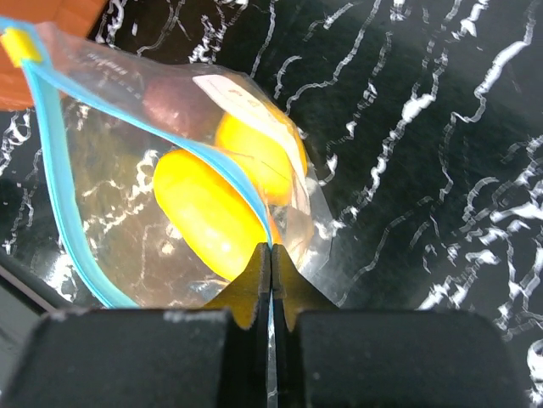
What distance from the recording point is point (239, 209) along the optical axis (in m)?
0.213

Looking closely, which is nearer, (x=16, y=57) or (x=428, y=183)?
(x=16, y=57)

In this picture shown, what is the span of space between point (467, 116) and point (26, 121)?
1.408 feet

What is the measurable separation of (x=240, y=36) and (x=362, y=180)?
167 mm

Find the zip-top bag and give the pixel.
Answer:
[120,170]

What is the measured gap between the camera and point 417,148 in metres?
0.274

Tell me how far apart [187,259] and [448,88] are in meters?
0.278

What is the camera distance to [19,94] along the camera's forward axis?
292 millimetres

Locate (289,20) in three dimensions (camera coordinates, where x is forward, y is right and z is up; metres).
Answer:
(0.282, 0.013, 0.160)

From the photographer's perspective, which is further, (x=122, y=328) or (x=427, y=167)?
(x=427, y=167)

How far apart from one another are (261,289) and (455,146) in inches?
9.49

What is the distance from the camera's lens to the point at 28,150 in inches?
14.02

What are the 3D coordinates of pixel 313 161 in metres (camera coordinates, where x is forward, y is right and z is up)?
(0.294, 0.034, 0.040)

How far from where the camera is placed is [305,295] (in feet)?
0.289

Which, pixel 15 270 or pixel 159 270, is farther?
pixel 15 270

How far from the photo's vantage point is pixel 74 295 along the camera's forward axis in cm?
36.8

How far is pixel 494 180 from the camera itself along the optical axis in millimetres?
265

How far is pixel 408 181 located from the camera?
0.279m
